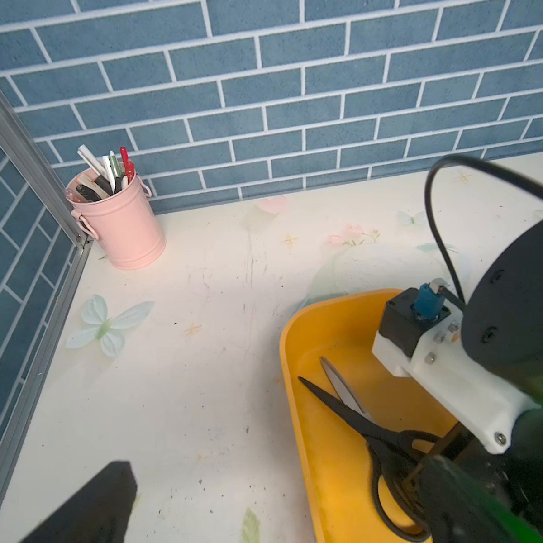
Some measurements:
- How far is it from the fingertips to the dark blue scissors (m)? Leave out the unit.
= 0.211
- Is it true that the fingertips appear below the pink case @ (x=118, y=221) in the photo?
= yes
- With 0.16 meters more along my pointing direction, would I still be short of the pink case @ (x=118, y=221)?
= yes
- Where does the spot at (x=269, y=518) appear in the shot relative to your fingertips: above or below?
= below
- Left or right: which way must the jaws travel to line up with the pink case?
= left
